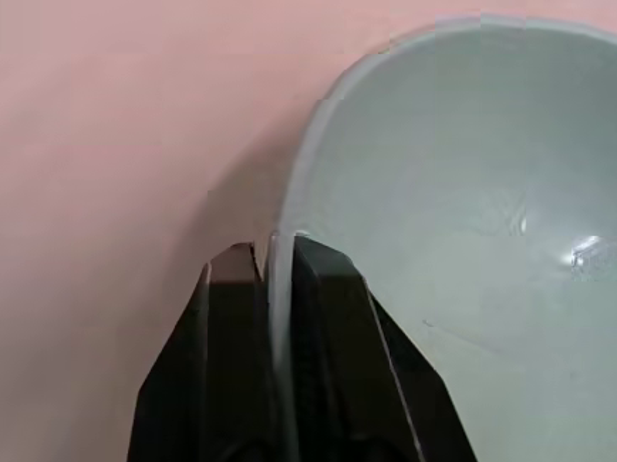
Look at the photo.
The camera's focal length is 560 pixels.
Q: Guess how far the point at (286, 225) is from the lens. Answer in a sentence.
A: The depth is 8.2 cm.
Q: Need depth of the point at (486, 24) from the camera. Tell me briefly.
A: Looks like 10.6 cm.
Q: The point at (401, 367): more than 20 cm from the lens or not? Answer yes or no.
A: no
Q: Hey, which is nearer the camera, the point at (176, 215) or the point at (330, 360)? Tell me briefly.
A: The point at (330, 360), I think.
